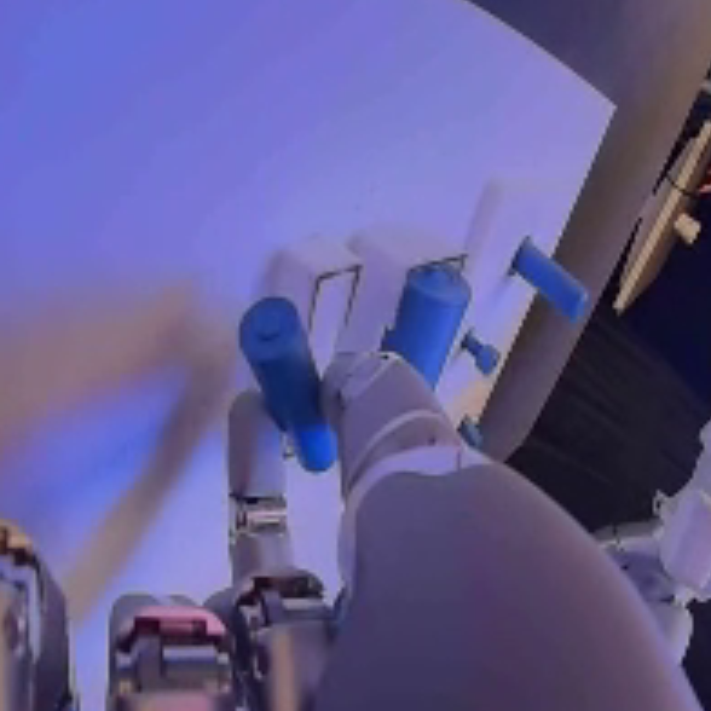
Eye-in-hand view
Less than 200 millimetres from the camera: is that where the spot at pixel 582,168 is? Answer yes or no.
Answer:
no
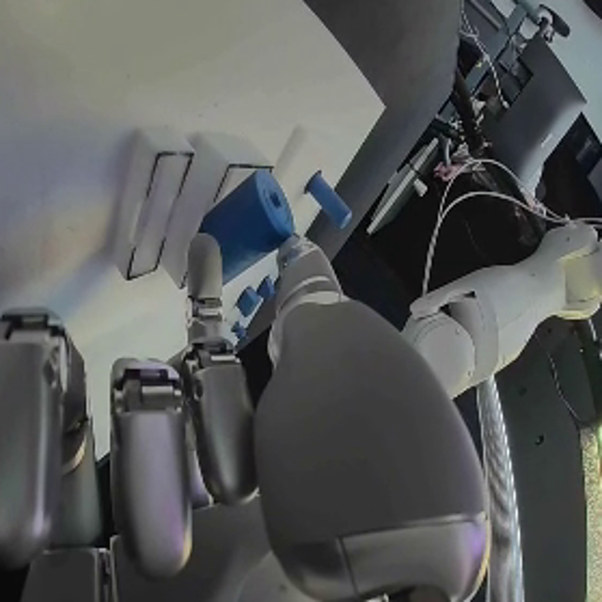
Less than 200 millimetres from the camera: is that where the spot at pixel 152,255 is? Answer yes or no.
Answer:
yes
